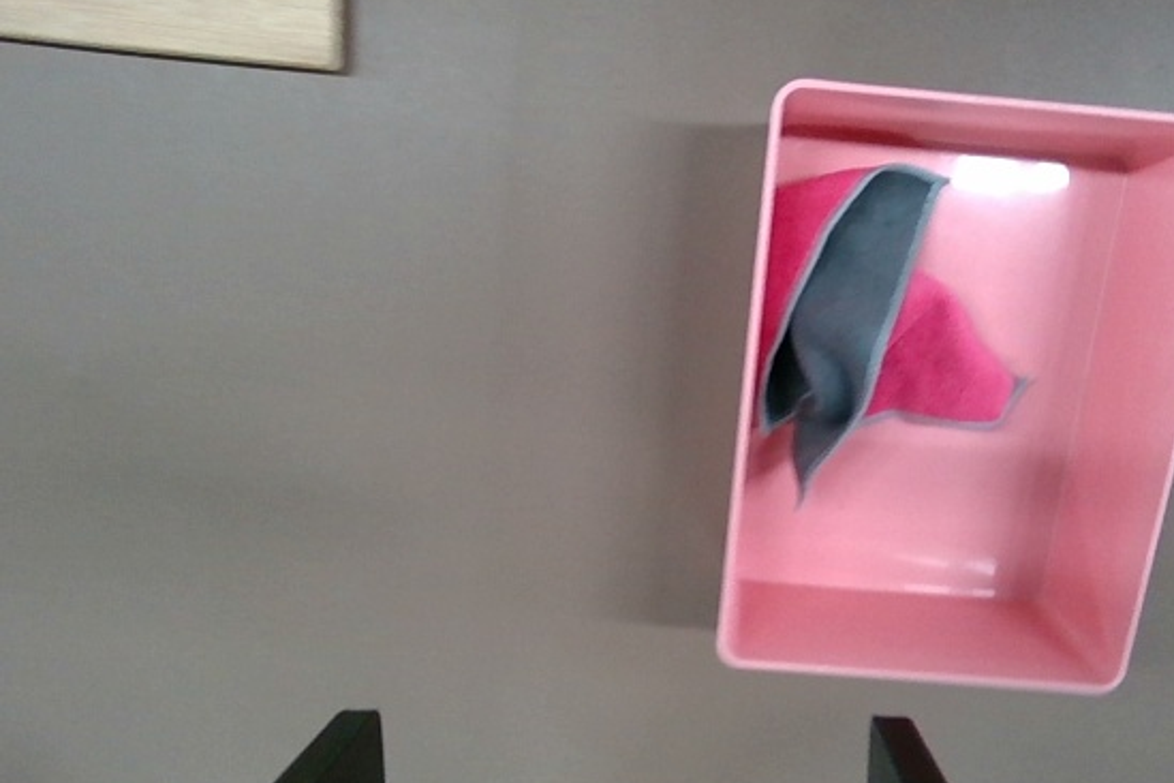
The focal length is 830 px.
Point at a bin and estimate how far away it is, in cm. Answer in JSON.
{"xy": [941, 655], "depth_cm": 50.1}
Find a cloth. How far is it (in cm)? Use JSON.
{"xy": [858, 324], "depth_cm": 48.6}
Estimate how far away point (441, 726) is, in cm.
61.1
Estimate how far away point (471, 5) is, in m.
0.489
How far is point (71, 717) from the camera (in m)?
0.611
